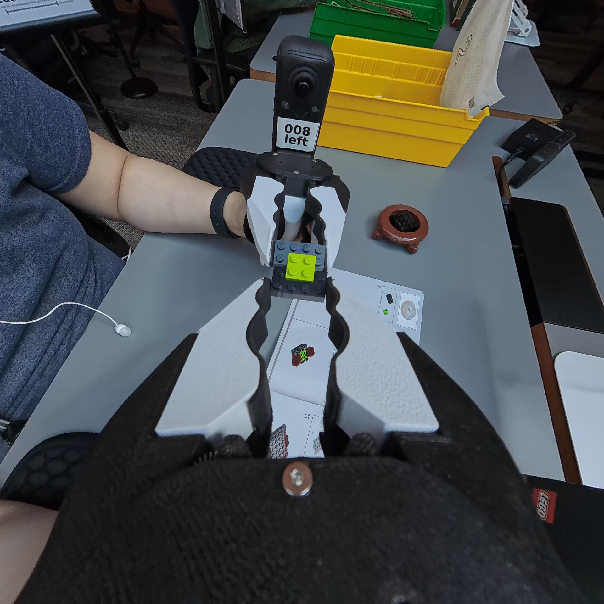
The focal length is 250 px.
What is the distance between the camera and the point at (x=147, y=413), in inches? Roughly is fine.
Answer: In this image, the depth of the point at (x=147, y=413) is roughly 3 inches.
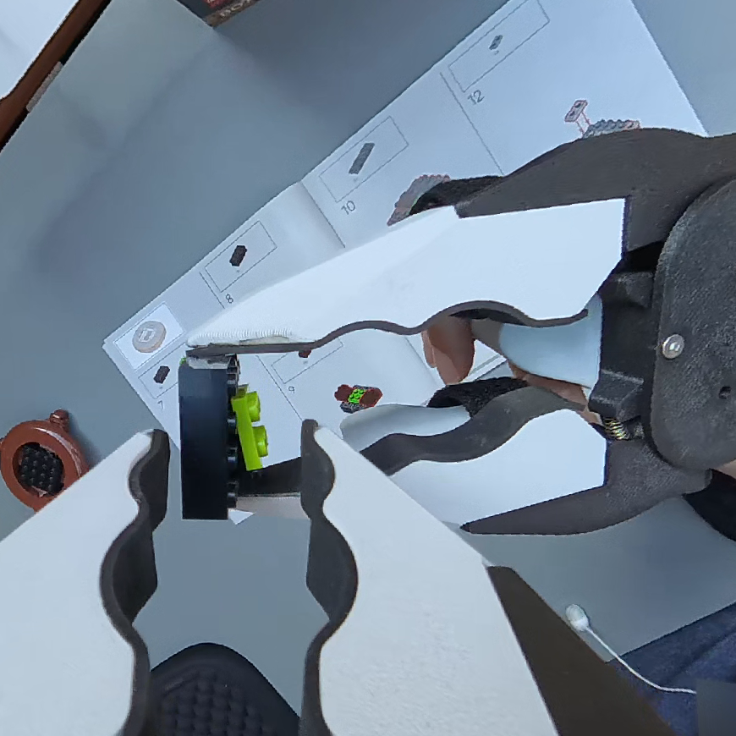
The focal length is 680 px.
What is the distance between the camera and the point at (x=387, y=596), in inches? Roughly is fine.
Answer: In this image, the depth of the point at (x=387, y=596) is roughly 3 inches.
